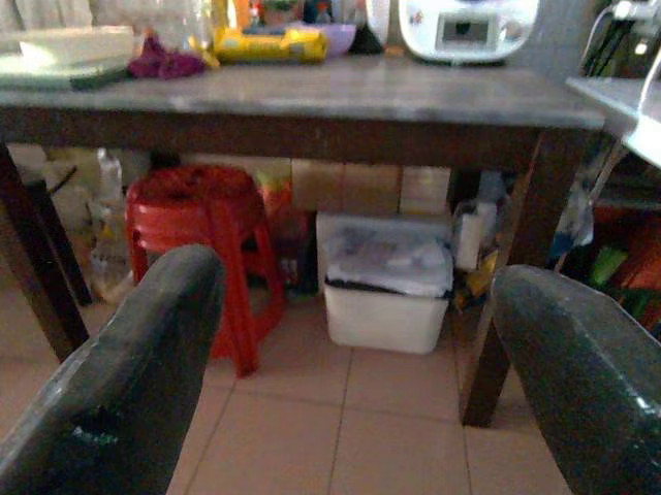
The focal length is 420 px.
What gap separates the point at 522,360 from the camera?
0.087 m

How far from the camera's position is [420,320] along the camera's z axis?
1030mm

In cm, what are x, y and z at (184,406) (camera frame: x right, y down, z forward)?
(-2.8, 2.9, 7.7)

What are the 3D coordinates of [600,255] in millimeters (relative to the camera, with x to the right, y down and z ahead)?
(629, 17, 981)

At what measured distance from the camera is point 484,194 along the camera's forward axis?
1228 mm

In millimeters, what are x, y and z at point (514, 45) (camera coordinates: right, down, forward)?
(360, -403, 826)

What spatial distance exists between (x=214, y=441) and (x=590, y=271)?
0.965m

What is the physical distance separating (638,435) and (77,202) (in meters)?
1.411

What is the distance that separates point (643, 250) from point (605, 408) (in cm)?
113.3

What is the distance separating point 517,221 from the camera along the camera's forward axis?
0.645 metres

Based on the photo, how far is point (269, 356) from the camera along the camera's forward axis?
3.624ft

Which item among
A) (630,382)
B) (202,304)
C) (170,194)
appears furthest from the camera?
(170,194)

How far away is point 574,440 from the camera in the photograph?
0.071 metres

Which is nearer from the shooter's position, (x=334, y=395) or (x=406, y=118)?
(x=406, y=118)

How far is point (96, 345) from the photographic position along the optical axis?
64 millimetres

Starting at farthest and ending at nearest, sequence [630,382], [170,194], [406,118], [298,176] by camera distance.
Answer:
[298,176] → [170,194] → [406,118] → [630,382]

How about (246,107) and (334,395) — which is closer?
(246,107)

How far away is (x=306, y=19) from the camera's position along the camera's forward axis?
105.2cm

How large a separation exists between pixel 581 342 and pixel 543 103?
0.603 metres

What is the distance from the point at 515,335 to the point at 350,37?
1.036 meters

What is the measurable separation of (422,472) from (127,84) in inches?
36.12

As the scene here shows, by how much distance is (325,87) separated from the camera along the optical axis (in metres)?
0.662
